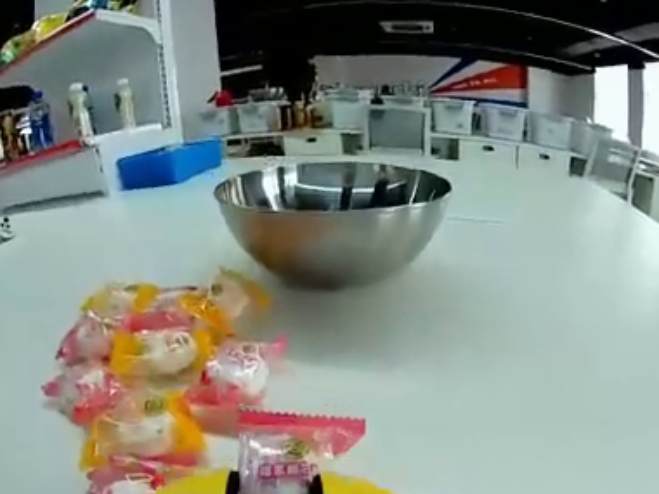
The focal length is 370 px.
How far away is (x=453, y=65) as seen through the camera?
230.38 inches

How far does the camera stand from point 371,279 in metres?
0.278

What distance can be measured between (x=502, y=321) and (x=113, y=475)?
280 mm

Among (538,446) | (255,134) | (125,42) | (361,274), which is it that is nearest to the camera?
(538,446)

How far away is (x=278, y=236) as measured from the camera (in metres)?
0.240

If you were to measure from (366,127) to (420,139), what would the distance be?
0.358 meters

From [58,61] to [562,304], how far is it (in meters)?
1.444

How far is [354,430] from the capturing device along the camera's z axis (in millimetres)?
122

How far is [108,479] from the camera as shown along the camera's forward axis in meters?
0.109

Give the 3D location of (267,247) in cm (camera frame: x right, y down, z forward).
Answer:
(-4.3, 0.0, 25.2)

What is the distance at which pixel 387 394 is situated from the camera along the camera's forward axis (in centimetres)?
19.9

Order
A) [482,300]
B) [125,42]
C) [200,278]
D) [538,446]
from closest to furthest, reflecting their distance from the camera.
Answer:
[538,446], [482,300], [200,278], [125,42]

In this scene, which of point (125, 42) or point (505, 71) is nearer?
point (125, 42)

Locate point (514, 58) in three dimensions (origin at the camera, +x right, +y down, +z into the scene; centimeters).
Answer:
(333.0, -342.4, 527.2)

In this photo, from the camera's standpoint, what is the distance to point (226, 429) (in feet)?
0.561

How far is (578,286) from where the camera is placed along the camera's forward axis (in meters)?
0.319

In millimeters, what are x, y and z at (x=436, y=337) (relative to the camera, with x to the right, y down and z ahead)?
(78, 63, 250)

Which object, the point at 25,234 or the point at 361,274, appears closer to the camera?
the point at 361,274

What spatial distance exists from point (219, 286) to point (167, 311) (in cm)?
4.4

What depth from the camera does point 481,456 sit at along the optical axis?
0.500ft

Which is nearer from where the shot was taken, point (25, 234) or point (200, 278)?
point (200, 278)

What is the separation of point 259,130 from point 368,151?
81.8 cm

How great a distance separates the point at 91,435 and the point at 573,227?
2.147ft
